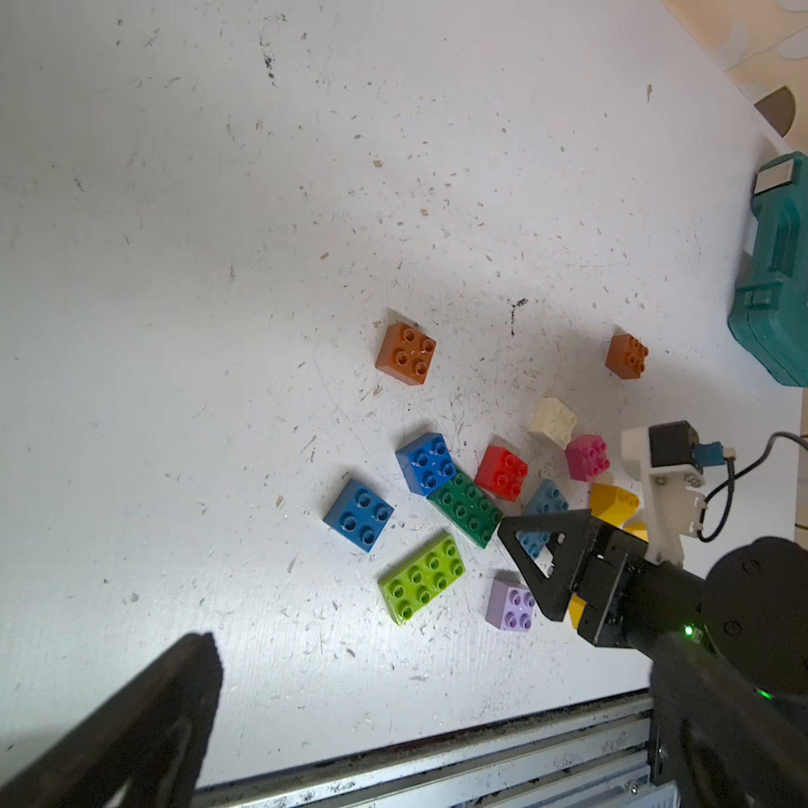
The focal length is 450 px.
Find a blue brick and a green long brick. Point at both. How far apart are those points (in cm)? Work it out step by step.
Blue brick: at (359, 514), depth ≈ 29.0 cm
Green long brick: at (431, 570), depth ≈ 32.6 cm
Difference in the image plane ≈ 6.5 cm
Depth difference = 32.6 - 29.0 = 3.6 cm
Total distance = √(difference in the image plane² + depth difference²) = √(6.5² + 3.6²) = 7.4 cm
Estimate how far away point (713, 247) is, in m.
0.554
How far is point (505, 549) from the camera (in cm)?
34.9
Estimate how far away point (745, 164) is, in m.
0.599
